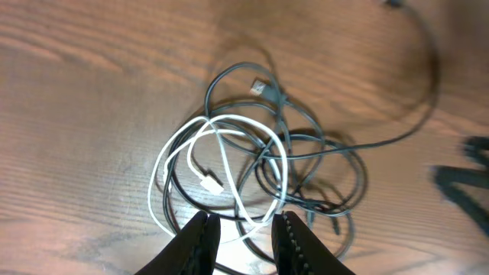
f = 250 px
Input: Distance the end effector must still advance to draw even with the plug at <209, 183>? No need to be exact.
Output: 17 centimeters
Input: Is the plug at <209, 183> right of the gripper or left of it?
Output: Left
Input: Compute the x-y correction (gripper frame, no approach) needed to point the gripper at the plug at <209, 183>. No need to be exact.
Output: Left 4 centimeters and down 11 centimeters
